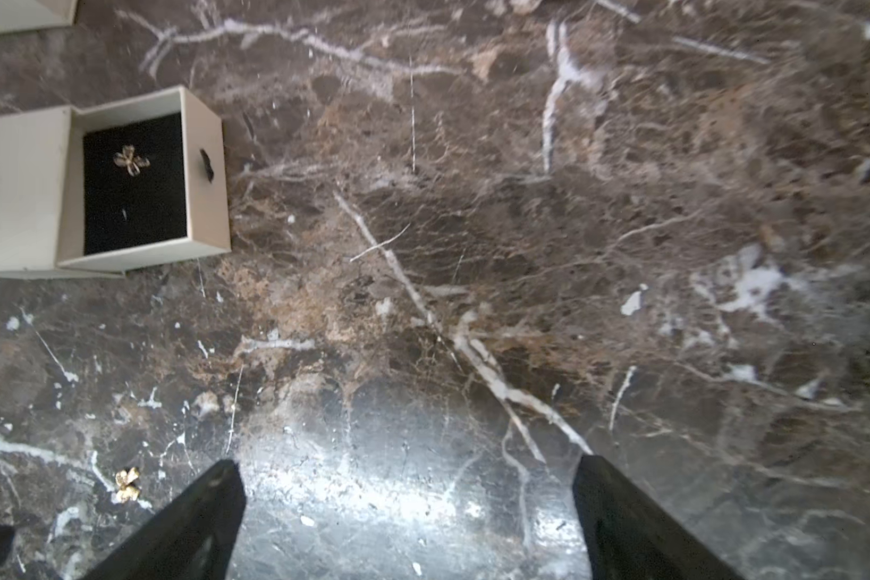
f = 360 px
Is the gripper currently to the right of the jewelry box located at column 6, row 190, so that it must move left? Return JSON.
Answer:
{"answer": true}
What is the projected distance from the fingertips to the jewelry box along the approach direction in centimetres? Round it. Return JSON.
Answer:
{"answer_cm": 12}
